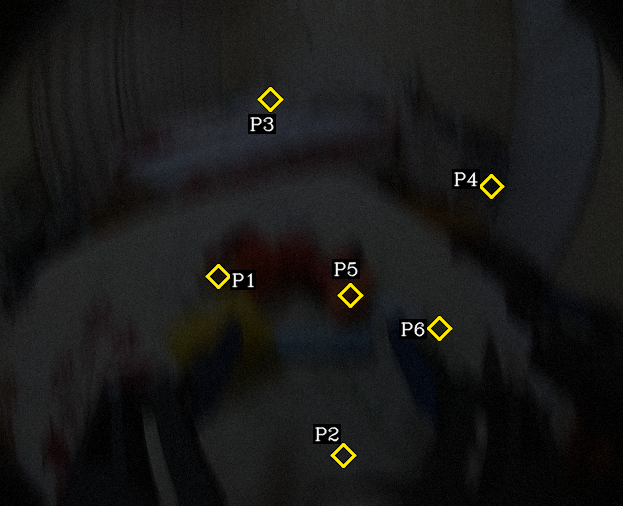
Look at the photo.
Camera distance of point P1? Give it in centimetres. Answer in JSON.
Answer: {"result_cm": 20.9}
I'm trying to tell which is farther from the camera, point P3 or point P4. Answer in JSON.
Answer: {"result": "point P3"}
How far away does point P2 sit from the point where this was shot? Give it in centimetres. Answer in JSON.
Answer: {"result_cm": 11.0}
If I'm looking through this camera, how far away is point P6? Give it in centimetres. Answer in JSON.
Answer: {"result_cm": 17.8}
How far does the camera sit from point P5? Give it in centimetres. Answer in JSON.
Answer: {"result_cm": 18.5}
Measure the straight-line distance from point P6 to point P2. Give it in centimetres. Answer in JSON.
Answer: {"result_cm": 12.7}
